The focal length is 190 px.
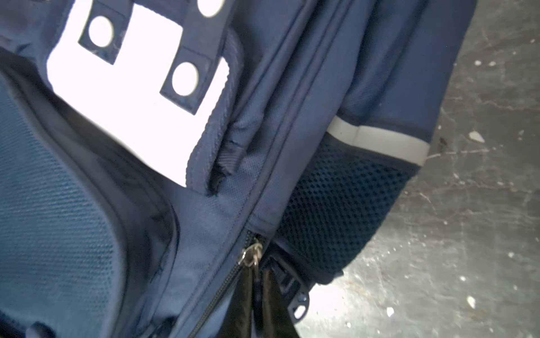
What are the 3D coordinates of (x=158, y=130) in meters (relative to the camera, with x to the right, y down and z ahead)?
(-0.052, -0.018, 0.098)

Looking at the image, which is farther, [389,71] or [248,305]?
[389,71]

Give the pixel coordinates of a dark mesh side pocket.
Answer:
(335, 219)

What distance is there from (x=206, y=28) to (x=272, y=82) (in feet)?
0.125

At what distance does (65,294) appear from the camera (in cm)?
10.2

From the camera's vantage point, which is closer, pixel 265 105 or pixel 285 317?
pixel 285 317

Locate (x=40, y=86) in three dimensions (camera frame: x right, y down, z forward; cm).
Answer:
(-13.3, -4.7, 11.5)

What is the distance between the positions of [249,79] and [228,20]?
0.025 meters

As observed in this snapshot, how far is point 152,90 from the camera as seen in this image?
0.099 m

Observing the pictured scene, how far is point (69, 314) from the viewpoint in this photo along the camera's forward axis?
0.101 m

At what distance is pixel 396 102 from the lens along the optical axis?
9.7cm

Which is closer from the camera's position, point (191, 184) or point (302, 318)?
point (191, 184)

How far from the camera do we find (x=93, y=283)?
9.8 cm

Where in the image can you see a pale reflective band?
[380,139]

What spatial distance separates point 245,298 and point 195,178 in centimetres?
5.6

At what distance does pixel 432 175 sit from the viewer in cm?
13.6

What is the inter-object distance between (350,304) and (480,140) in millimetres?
144

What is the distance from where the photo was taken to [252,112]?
93mm

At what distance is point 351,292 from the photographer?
0.151 m
